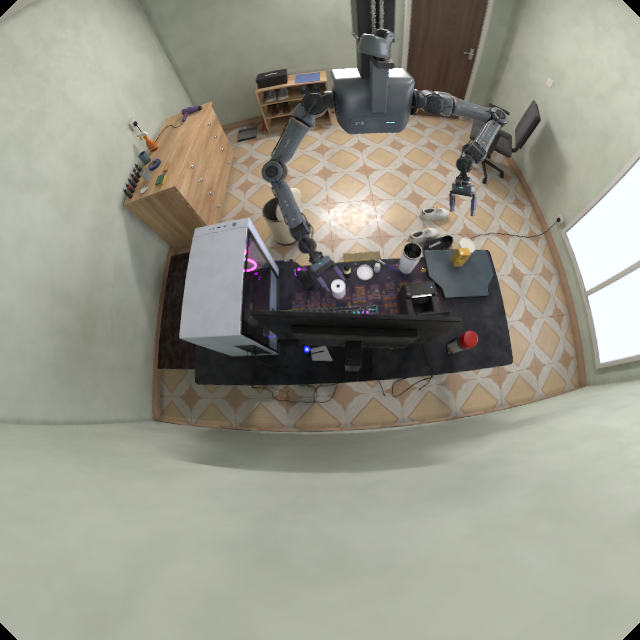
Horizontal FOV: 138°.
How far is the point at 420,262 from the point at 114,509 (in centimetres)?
142.5

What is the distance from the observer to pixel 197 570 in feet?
0.75

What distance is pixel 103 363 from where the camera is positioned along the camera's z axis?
4.388ft

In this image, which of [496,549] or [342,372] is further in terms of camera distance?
[342,372]

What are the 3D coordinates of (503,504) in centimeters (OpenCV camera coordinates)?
(36.6, 36.8, 34.8)

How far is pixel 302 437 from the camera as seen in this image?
1436 millimetres

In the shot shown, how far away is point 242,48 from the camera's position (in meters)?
1.62

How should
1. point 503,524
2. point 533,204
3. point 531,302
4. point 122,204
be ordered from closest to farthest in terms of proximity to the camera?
point 503,524
point 122,204
point 531,302
point 533,204

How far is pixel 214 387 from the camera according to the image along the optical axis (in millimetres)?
1880

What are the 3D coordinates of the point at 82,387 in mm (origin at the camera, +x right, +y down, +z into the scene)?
(-1449, 412, 1125)

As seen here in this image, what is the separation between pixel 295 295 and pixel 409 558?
1.09 metres

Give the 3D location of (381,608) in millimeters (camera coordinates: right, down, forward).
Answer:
(71, 331, 168)

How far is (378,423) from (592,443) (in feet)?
4.52

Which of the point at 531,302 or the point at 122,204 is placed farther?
the point at 531,302

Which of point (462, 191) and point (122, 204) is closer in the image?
point (462, 191)

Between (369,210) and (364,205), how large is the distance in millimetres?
70

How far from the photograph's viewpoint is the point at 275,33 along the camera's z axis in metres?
1.50

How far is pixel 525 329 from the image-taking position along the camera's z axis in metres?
1.72

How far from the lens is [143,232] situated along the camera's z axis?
1.78 metres

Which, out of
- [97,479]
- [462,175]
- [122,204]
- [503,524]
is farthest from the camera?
[122,204]

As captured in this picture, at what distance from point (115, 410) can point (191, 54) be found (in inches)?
135.13

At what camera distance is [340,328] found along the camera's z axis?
79.8 cm

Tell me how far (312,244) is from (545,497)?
45.18 inches
